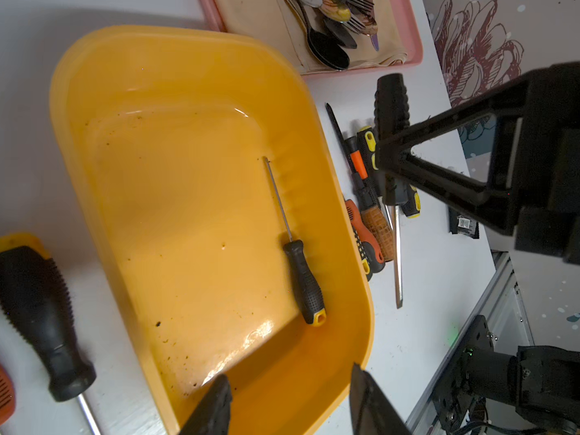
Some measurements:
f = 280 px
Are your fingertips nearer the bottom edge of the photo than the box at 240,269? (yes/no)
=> Yes.
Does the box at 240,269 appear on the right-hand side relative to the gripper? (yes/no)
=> no
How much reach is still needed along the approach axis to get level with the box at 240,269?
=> The box at 240,269: 12.6 centimeters.
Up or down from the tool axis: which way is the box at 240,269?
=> Shift down.
